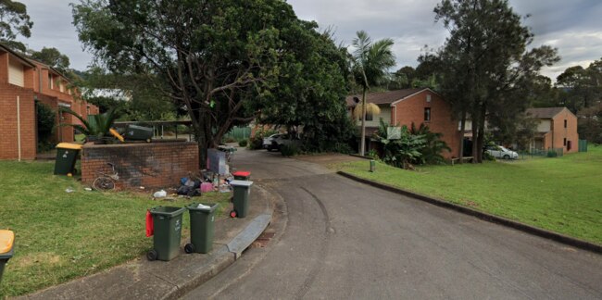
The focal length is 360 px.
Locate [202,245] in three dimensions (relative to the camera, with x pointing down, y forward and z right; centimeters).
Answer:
(150, 555, -154)

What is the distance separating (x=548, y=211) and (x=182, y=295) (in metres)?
9.82

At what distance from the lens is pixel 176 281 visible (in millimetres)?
4531

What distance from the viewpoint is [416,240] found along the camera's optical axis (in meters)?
6.92

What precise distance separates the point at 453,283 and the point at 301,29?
36.6ft

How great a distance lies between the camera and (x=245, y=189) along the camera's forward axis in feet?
26.3

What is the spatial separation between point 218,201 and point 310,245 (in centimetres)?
382

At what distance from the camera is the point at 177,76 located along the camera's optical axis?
15852 mm

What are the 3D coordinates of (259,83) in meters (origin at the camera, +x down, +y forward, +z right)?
(-2.57, 13.80, -1.60)

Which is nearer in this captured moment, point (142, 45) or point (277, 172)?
point (142, 45)

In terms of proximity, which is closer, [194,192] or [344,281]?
[344,281]

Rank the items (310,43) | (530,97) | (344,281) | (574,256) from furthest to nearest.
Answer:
1. (530,97)
2. (310,43)
3. (574,256)
4. (344,281)

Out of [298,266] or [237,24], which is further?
[237,24]

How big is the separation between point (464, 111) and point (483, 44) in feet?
18.0

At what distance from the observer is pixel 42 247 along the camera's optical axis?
511cm

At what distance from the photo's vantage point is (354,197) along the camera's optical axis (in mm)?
11141

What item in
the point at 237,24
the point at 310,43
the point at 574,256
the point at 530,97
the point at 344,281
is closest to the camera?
the point at 344,281

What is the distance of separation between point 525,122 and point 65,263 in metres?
37.2

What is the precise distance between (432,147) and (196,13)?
20.7 meters

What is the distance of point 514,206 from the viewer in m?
9.94

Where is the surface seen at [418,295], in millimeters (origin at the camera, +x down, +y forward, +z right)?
(1848, 4504, 1485)

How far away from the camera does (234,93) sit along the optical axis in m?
16.9

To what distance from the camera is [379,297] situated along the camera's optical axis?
4.44 metres
